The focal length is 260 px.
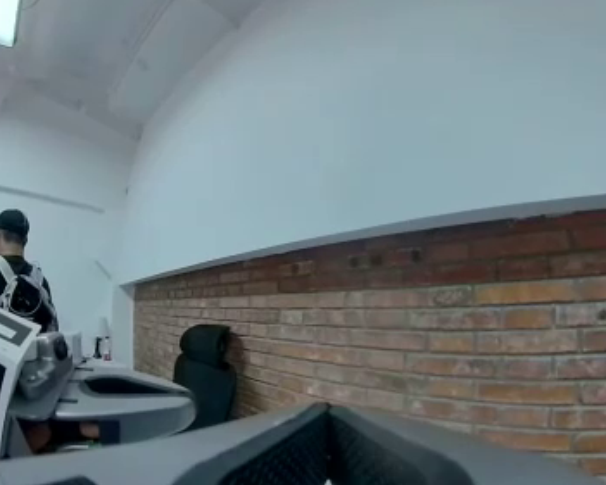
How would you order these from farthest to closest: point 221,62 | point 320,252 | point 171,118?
point 171,118 → point 221,62 → point 320,252

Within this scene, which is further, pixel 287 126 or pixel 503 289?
pixel 287 126

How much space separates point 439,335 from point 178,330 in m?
1.444

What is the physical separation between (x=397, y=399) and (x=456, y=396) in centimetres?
15.8

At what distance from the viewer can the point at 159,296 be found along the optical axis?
1.752 m

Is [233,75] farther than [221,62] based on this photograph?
No

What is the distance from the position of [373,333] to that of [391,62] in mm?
778

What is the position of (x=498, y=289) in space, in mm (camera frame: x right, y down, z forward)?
(443, 96, 491)

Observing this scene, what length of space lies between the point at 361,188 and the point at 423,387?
52.8 centimetres

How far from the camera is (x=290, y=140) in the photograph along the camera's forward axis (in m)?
0.859

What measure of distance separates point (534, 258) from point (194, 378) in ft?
4.150

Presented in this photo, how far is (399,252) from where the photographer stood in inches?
26.68

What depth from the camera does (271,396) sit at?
0.875 metres

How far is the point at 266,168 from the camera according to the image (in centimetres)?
91.2

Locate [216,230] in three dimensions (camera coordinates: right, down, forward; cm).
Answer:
(-34.8, -5.2, 105.7)

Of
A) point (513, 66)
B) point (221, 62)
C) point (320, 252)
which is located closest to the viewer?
point (513, 66)

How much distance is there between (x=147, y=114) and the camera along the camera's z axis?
2.420 m

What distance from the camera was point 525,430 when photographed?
0.360 metres

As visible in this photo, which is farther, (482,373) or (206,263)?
(206,263)

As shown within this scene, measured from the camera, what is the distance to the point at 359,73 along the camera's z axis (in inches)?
28.84

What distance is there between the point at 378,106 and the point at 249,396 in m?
1.116

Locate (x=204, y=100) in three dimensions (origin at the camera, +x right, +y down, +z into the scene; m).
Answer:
(-0.604, -0.860, 1.509)

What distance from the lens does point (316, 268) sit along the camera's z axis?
2.809ft
